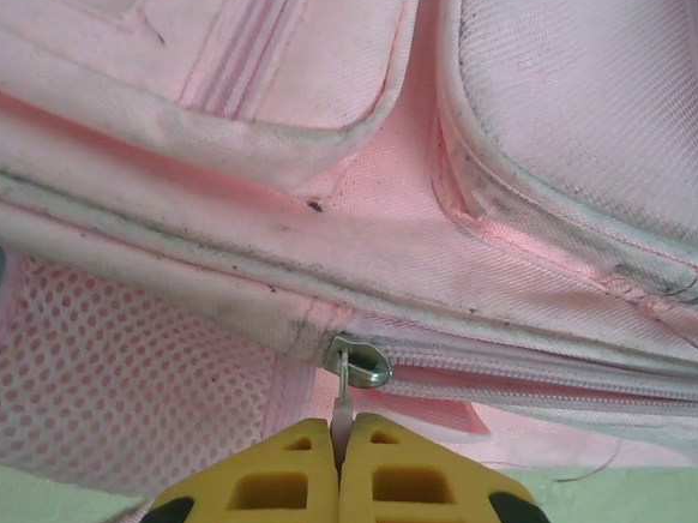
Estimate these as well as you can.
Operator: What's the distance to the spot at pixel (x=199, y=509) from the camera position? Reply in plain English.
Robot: From the viewpoint of this photo, the spot at pixel (x=199, y=509) is 0.06 m away.
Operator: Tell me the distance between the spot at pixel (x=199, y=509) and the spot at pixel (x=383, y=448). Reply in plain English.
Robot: The actual distance between the spot at pixel (x=199, y=509) and the spot at pixel (x=383, y=448) is close to 0.03 m.
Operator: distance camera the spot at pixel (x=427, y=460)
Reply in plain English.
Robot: The distance from the camera to the spot at pixel (x=427, y=460) is 0.07 m.
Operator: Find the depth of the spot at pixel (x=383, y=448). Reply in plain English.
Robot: The depth of the spot at pixel (x=383, y=448) is 0.08 m.
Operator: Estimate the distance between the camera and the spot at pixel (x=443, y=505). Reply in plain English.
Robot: The spot at pixel (x=443, y=505) sits 0.06 m from the camera.
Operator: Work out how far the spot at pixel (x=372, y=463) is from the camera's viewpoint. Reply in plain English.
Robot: The spot at pixel (x=372, y=463) sits 0.07 m from the camera.
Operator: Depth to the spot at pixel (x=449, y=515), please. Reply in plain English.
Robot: In this image, the depth of the spot at pixel (x=449, y=515) is roughly 0.06 m.
